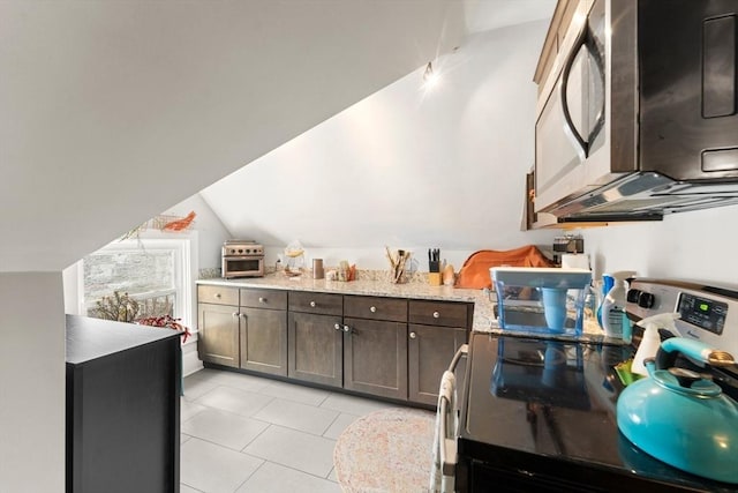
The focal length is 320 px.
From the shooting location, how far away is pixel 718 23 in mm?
484

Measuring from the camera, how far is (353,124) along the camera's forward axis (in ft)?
8.05

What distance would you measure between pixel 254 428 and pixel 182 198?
6.76 ft

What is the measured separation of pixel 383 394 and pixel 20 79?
109 inches

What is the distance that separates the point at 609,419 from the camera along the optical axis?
0.74 meters

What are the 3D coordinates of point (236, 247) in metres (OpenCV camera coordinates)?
(-1.42, 0.01, 3.48)

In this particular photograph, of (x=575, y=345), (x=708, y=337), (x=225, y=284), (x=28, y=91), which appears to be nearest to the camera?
(x=28, y=91)

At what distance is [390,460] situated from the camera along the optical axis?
2.00 m

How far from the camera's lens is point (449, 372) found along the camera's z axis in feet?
3.56

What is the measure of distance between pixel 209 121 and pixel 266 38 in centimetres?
23

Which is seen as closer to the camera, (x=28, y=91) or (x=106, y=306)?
(x=28, y=91)

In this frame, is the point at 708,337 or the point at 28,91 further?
the point at 708,337

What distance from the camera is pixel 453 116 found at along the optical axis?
2.24 meters

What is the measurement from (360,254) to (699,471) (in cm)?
309

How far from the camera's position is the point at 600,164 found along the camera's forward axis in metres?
0.58

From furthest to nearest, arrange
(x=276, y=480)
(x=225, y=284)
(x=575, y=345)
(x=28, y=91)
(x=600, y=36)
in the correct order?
(x=225, y=284)
(x=276, y=480)
(x=575, y=345)
(x=600, y=36)
(x=28, y=91)

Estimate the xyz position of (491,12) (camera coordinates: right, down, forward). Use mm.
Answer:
(611, -1165, 1614)

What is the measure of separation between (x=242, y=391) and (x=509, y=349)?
256 cm

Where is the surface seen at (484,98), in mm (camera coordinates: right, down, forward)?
(755, -961, 2111)

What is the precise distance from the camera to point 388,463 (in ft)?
6.46

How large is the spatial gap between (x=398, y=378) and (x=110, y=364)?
6.75 ft

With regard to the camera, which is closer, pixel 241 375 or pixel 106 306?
pixel 106 306

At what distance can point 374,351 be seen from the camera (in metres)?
2.77
